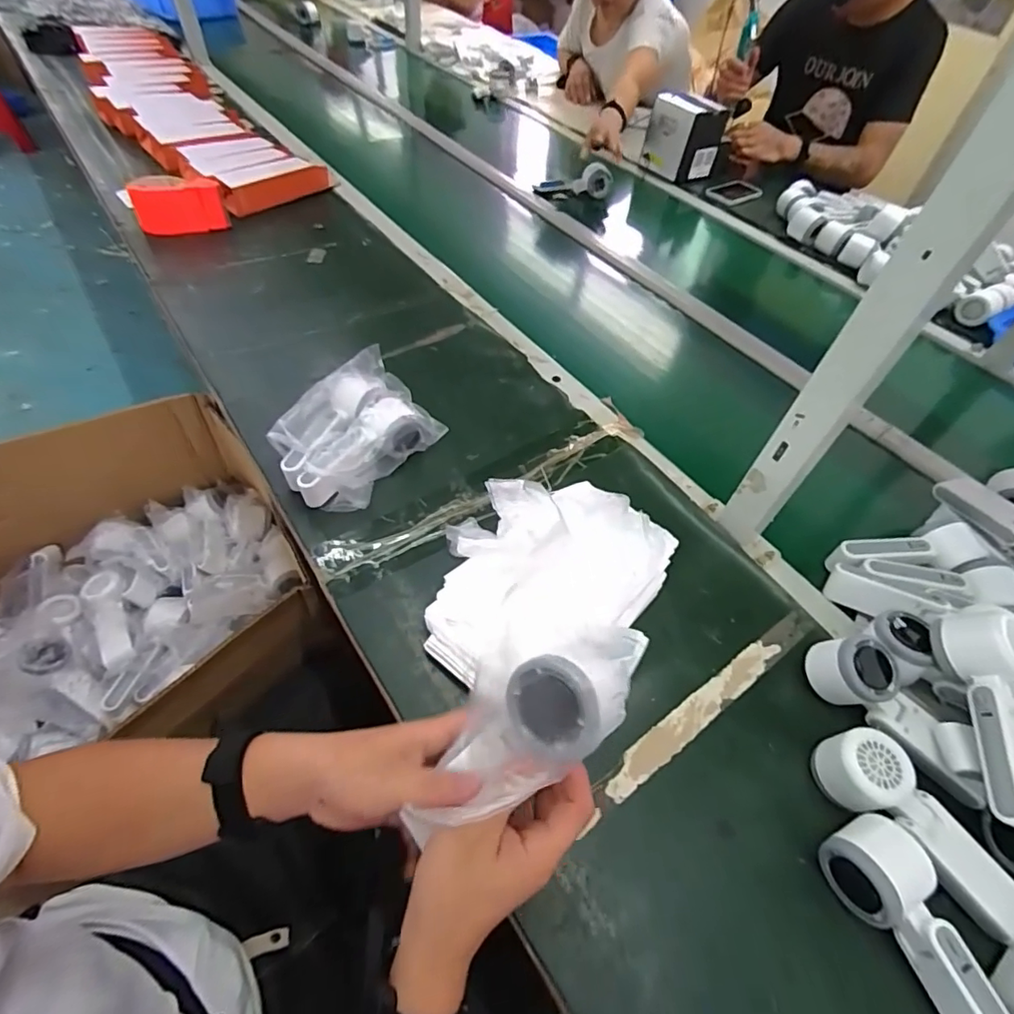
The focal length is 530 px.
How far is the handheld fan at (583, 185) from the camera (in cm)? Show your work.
Endpoints: (533, 187), (611, 186)
Actual size ≈ 17.6 cm
Apparent size = √((611 − 533)² + (187 − 186)²) = 78 px
Distance = focal length × actual size ÷ apparent size = 530 × 17.6 ÷ 78 = 119.6 cm
